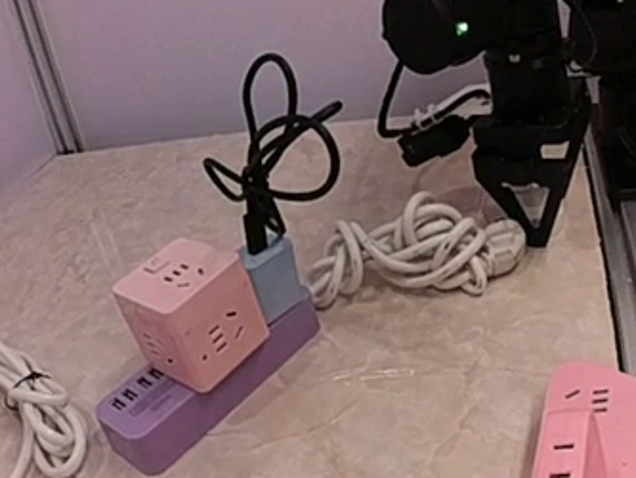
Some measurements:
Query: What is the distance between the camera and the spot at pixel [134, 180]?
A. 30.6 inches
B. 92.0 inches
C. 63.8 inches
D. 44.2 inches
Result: A. 30.6 inches
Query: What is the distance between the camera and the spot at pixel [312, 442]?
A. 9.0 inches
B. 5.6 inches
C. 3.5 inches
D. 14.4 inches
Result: D. 14.4 inches
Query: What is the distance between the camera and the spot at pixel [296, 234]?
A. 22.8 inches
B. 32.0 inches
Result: A. 22.8 inches
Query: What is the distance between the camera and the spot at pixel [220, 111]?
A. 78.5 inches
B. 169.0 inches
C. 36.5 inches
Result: C. 36.5 inches
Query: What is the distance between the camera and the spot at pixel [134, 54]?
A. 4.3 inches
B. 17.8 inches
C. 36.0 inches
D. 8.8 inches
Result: C. 36.0 inches
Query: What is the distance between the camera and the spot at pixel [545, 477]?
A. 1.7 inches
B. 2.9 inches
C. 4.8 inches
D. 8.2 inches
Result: D. 8.2 inches
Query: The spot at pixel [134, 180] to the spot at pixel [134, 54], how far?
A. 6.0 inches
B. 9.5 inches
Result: B. 9.5 inches
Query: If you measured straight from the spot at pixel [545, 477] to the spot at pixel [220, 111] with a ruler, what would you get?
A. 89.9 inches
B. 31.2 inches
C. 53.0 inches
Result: B. 31.2 inches
